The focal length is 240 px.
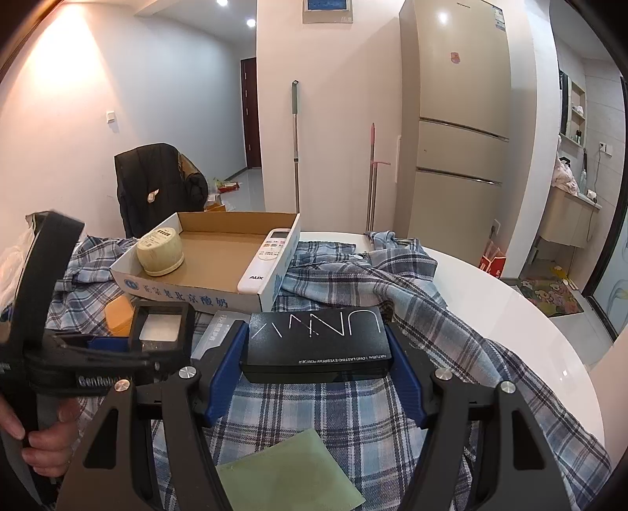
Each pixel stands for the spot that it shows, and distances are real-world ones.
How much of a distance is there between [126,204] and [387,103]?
1.770m

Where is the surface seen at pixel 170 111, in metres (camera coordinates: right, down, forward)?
(-1.538, -1.625, 1.891)

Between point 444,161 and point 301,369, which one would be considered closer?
point 301,369

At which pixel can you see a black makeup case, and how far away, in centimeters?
[318, 342], 10.4 centimeters

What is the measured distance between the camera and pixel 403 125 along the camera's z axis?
1211mm

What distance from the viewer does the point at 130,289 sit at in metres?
0.255

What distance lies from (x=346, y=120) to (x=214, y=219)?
131.0cm

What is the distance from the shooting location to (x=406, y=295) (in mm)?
200

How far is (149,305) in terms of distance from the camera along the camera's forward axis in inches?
8.36

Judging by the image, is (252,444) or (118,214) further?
(118,214)

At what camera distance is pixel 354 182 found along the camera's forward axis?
1.542m

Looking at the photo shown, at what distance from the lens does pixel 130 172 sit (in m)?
1.088

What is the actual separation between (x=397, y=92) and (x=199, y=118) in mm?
2493

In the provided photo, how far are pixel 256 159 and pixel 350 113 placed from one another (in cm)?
314.3

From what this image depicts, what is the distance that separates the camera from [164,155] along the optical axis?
116.0cm

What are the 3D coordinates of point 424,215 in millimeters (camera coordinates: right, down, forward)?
(572, -241, 1135)

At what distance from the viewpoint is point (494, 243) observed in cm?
127.8

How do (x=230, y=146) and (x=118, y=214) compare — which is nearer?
(x=118, y=214)
